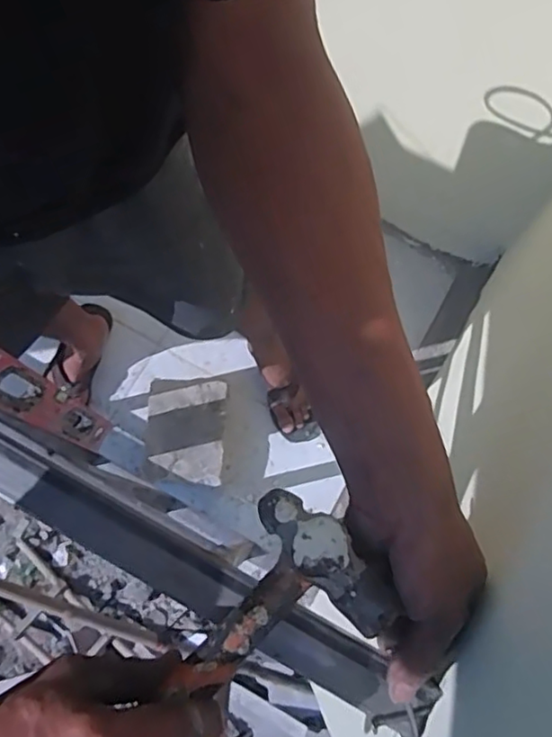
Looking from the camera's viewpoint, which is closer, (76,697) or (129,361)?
(76,697)

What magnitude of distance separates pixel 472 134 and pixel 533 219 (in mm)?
200

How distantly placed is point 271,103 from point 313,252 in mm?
76

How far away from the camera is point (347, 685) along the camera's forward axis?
0.369 m

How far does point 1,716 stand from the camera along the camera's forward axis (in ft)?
0.928

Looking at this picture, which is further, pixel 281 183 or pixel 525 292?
pixel 525 292

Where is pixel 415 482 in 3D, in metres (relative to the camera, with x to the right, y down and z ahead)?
(0.076, 0.063, 0.340)

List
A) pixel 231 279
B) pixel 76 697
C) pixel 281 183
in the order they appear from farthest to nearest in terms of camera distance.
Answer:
pixel 231 279 → pixel 281 183 → pixel 76 697

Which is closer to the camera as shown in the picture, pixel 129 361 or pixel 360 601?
pixel 360 601

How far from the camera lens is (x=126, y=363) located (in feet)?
4.428

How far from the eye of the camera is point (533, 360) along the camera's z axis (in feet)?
3.954

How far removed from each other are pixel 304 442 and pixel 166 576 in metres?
0.921

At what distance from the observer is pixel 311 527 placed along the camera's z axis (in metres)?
0.349

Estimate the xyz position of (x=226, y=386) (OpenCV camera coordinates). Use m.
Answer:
(-0.103, 0.037, 1.269)

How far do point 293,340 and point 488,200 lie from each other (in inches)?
38.72

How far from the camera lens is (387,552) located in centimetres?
34.9

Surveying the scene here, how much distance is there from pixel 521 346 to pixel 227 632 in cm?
106.0

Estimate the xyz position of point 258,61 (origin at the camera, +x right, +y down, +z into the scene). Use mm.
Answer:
(-9, -150, 306)

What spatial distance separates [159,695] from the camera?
31.5 centimetres

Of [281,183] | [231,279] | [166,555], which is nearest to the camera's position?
[281,183]

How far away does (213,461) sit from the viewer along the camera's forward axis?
1.231 m

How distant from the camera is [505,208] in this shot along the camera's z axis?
1.192 metres

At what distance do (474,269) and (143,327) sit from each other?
73.3 centimetres
